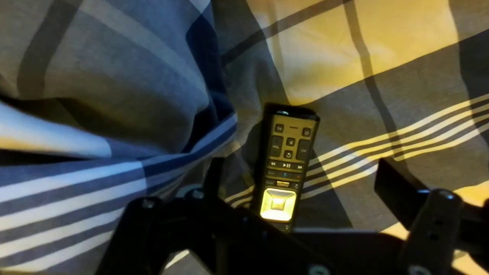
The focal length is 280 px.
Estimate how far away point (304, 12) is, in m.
0.239
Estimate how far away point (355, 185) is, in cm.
29.0
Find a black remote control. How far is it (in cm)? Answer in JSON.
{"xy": [291, 122], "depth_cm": 25.9}
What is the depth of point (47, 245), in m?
0.112
